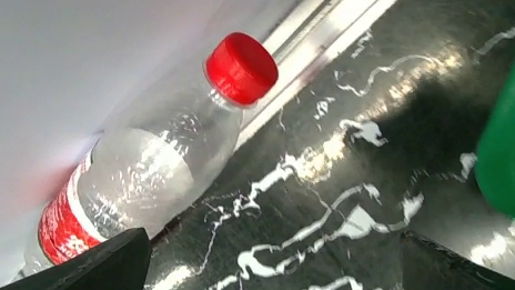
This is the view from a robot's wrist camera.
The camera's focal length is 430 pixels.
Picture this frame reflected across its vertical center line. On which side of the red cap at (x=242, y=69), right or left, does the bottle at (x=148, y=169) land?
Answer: Right
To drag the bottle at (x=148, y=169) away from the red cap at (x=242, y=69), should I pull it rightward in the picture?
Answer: No
